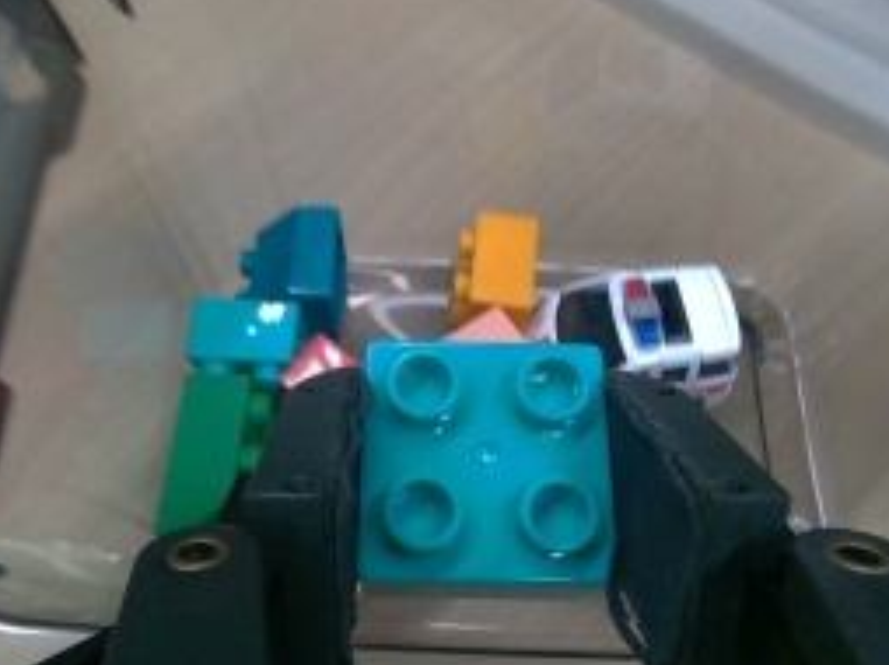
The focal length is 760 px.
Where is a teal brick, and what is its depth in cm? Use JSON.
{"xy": [481, 467], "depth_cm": 10.4}
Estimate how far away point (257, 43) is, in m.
0.311
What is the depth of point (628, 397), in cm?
9.8
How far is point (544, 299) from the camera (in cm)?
26.3
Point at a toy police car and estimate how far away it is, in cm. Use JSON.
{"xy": [663, 327], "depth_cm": 21.7}
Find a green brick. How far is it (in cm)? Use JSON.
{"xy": [208, 449], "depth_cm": 20.9}
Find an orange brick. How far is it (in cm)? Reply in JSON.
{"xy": [498, 264], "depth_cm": 23.3}
